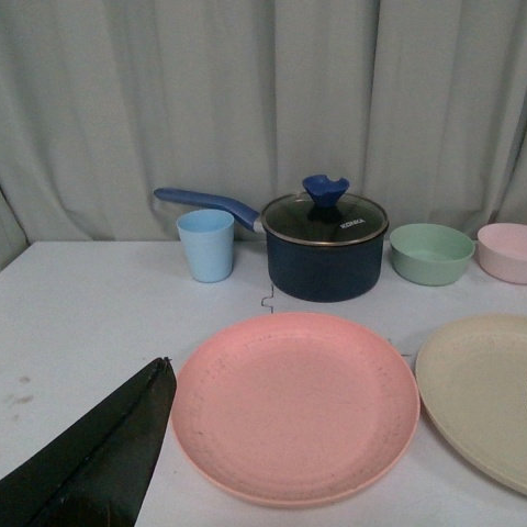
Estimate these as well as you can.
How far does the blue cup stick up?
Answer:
8.6 cm
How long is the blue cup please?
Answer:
10.4 cm
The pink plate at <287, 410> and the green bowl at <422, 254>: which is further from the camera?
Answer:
The green bowl
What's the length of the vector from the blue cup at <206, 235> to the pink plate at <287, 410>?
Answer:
25.1 cm
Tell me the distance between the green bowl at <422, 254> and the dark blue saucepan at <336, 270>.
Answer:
19.5 cm
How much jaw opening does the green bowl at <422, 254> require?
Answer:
11.2 cm
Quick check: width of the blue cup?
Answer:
6.5 cm
